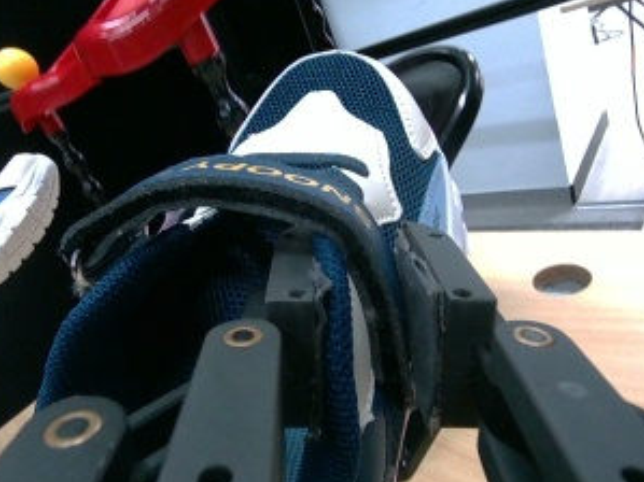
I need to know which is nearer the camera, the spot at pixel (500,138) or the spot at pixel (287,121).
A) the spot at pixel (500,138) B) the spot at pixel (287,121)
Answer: B) the spot at pixel (287,121)
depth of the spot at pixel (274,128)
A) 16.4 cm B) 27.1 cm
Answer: A) 16.4 cm
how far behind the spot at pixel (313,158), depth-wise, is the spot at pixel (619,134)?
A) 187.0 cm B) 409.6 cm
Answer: A) 187.0 cm
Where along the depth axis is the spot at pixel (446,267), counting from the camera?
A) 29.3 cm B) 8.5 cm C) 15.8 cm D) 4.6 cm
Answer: B) 8.5 cm
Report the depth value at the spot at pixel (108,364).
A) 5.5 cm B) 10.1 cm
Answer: B) 10.1 cm
